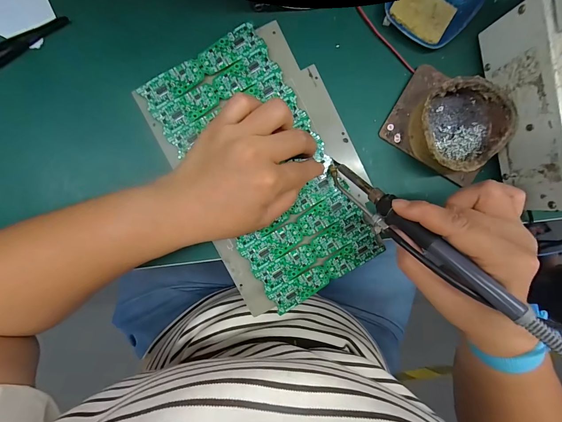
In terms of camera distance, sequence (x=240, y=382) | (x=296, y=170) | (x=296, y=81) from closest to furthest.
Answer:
(x=240, y=382) → (x=296, y=170) → (x=296, y=81)

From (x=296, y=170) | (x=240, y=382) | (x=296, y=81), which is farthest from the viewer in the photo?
(x=296, y=81)

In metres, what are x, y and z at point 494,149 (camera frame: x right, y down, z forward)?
(0.202, -0.058, 0.272)

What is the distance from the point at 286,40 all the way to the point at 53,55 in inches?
8.87

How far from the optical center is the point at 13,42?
263 mm

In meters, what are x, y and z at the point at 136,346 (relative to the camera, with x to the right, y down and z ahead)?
(-0.244, 0.228, 0.485)

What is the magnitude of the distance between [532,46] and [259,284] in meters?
0.318

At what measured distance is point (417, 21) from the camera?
28.1 centimetres

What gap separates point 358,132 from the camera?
0.954ft

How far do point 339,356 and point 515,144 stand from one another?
266 millimetres

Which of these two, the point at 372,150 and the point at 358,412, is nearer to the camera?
the point at 358,412

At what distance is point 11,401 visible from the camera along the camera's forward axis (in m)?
0.191

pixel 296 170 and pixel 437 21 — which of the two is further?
pixel 437 21

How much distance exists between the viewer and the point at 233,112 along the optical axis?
216 millimetres

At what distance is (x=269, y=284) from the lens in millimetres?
289

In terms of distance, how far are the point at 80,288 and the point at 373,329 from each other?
0.420 m

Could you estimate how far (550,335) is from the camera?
168mm

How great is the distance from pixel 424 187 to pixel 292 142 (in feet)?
0.532

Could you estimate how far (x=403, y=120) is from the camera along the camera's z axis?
289 mm

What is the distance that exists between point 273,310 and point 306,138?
17.4 centimetres

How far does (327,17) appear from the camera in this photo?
11.10 inches

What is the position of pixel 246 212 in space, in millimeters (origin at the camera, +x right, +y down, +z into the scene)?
(-26, 1, 218)
